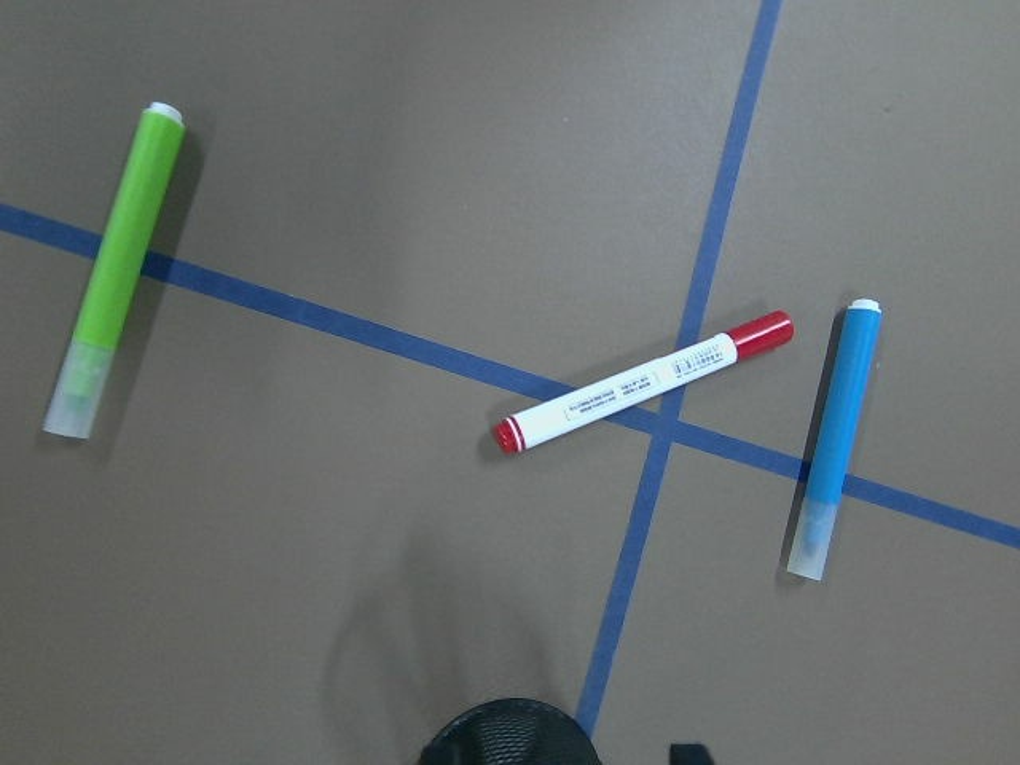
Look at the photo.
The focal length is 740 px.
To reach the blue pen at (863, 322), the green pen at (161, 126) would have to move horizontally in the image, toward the right.
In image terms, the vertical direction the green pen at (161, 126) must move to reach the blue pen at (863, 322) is down.
